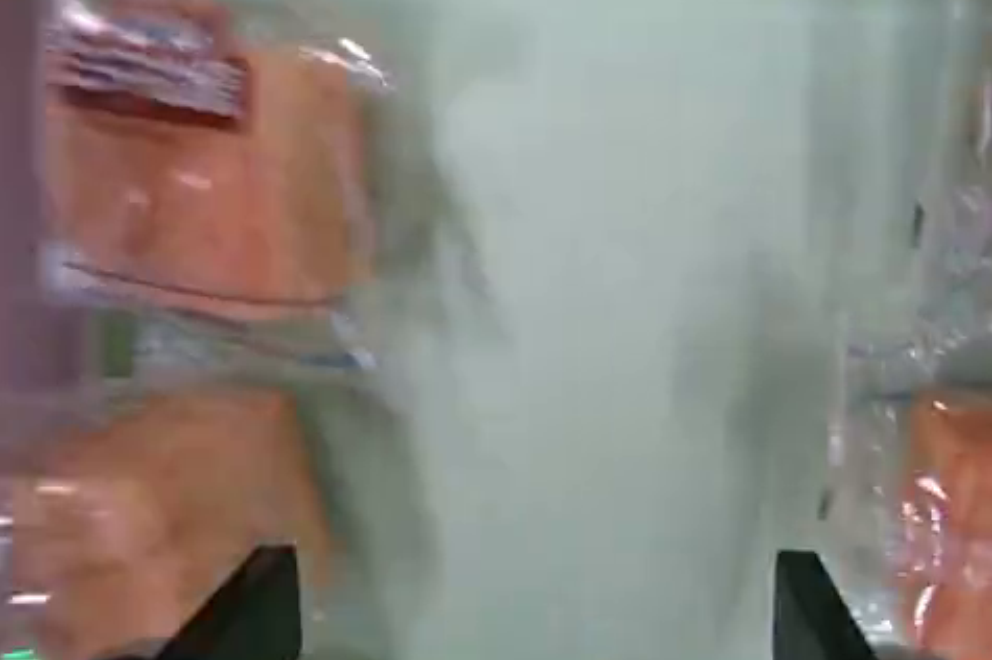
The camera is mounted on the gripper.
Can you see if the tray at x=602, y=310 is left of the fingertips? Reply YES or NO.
NO
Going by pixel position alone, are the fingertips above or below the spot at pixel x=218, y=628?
above
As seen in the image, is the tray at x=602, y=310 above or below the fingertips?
above
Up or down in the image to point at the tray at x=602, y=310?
up
